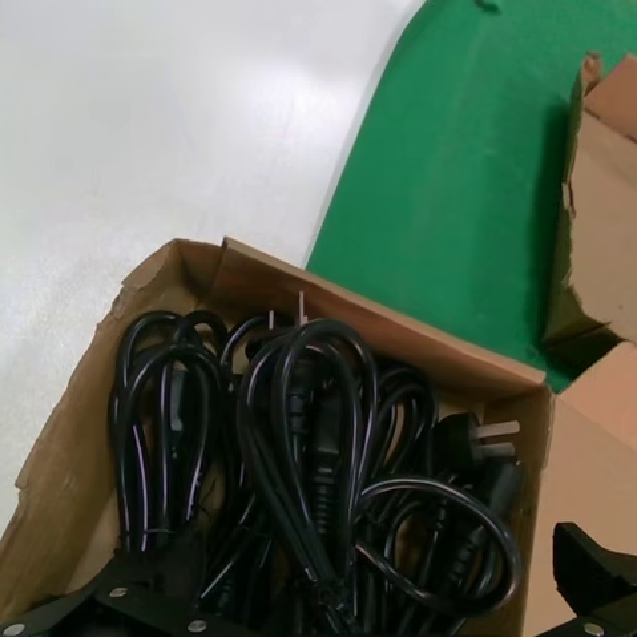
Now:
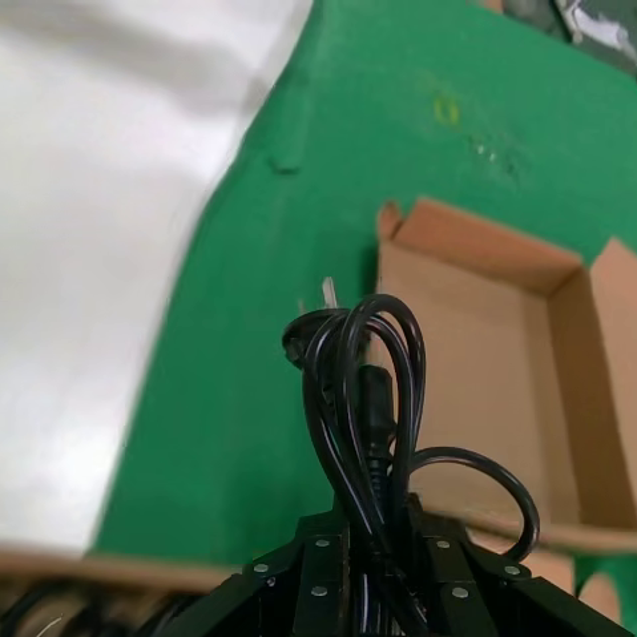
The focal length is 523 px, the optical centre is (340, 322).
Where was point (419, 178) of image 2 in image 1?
[607, 52]
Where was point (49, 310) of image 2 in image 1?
[264, 87]
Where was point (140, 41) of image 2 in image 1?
out of view
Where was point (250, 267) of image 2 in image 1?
[445, 95]
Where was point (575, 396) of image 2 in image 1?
out of view
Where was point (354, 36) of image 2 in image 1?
out of view
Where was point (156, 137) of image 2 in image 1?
out of view
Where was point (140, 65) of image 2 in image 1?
out of view
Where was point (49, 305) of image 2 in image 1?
[264, 82]
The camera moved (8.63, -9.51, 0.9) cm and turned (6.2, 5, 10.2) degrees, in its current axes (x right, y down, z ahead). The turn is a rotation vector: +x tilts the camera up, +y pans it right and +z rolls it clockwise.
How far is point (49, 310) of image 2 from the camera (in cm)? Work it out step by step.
In image 1: (264, 87)
Lens distortion: small
Without the rotation = (264, 87) rotated by (-6.2, -5, -10.2) degrees = (186, 169)
Disparity in y = 169 − 310 = -141 px
Pixels from centre = 169 − 322 = -153 px
Depth = (focal length × move down − pixels from centre × move ahead) / disparity = (523 × (-9.51) − (-153) × 0.9) / (-141) = (-4973.73 − (-137.7)) / (-141) = -4836.03 / (-141) = 34.3 cm
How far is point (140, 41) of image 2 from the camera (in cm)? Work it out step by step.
In image 1: out of view, so can't triangulate
Depth ≈ 48.7 cm
